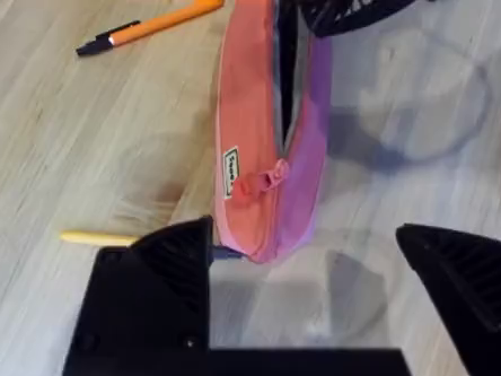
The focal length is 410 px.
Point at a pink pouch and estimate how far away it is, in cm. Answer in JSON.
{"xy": [264, 136], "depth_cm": 26.1}
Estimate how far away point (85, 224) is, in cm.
33.9
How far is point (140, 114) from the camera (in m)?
0.364
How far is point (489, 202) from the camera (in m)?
0.345
